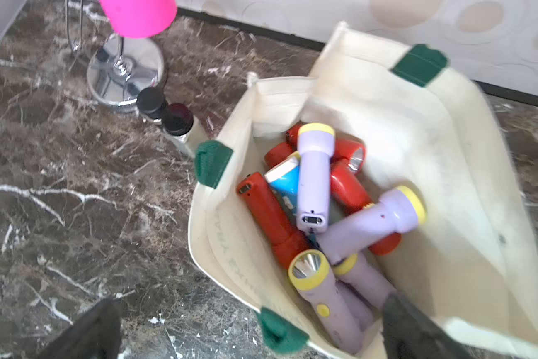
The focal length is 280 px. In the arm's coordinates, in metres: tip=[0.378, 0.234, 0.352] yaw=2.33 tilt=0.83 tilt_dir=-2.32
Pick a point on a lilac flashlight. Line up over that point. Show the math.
Lilac flashlight: at (317, 135)
Spot straight below the gripper: (266, 276)
Error right in the image ≈ 0.067 m
Error up in the image ≈ 0.155 m
Image right, in the arm's axes = (cos(yaw), sin(yaw)) = (cos(2.33), sin(2.33)) = (-0.688, 0.725)
Image up, in the arm's axes = (-sin(yaw), cos(yaw)) = (-0.725, -0.688)
Move = error right × image right + error up × image up = 0.067 × (-0.688, 0.725) + 0.155 × (-0.725, -0.688) = (-0.158, -0.058) m
Goal = tip + move = (0.378, 0.234) + (-0.158, -0.058) = (0.220, 0.176) m
Length of the move = √((-0.158)² + (-0.058)²) = 0.168 m
Lined up already (within 0.02 m)? 0.168 ≥ 0.02, so no
